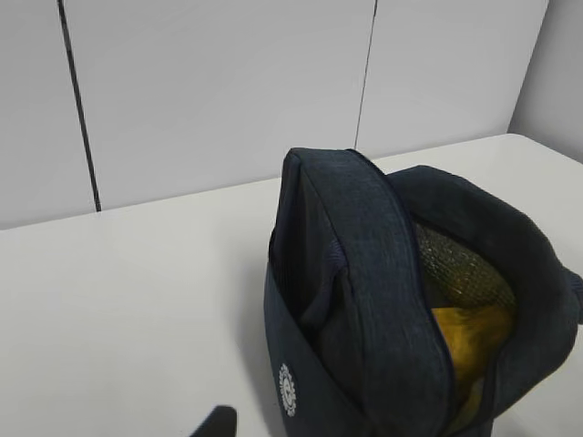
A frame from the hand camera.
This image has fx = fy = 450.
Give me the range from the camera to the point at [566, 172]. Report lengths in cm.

Estimated at 70.5 cm.

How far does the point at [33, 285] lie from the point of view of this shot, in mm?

That's 441 mm.

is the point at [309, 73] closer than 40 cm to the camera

No.

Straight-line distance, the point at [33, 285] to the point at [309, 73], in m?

I'd say 0.406 m.

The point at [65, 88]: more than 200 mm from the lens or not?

Yes.

